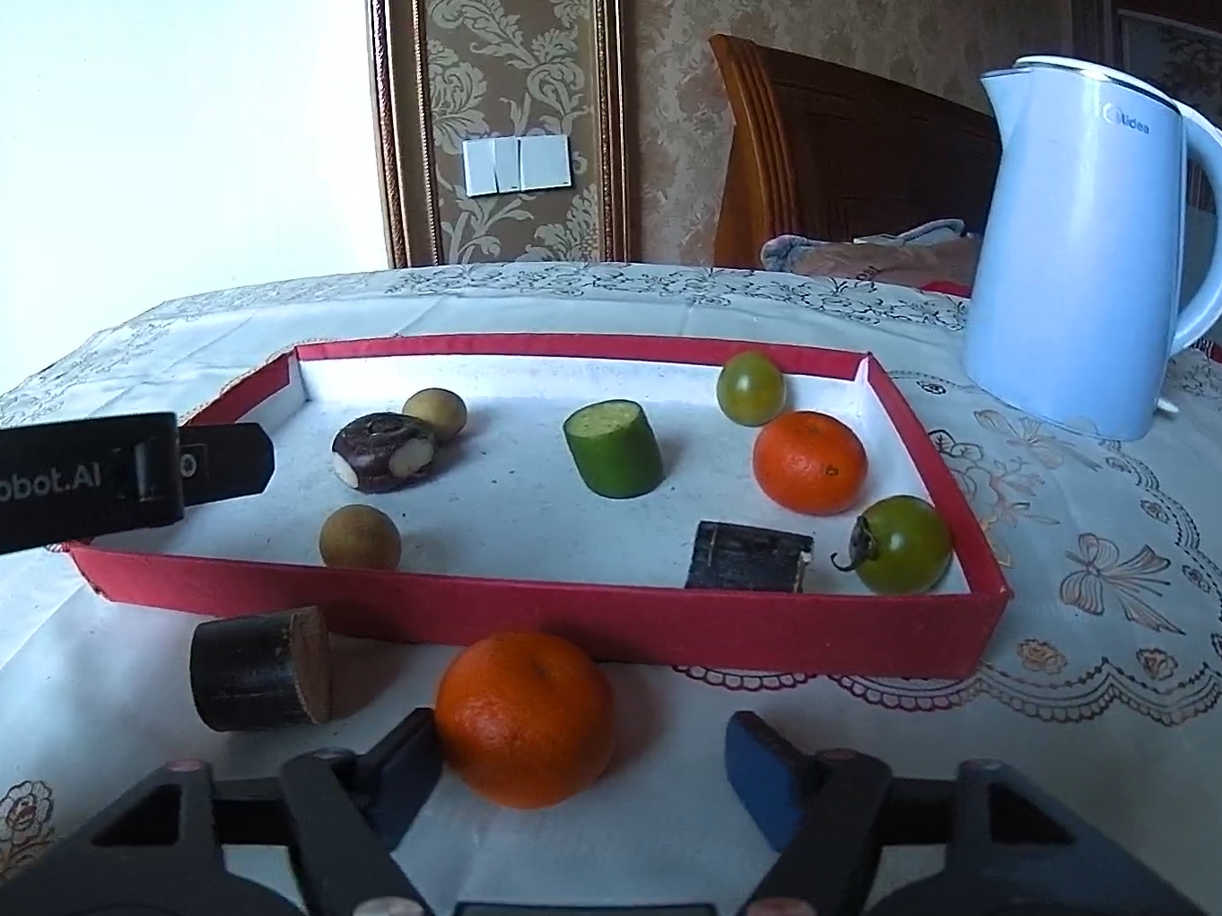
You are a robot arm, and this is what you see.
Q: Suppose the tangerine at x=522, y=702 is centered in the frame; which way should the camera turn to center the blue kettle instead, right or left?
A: Right.
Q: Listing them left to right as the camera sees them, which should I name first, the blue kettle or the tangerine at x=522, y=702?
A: The tangerine.
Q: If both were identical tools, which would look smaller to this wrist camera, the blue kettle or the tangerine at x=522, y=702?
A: The blue kettle.
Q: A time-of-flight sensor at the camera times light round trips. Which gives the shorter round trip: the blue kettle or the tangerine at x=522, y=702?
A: The tangerine.
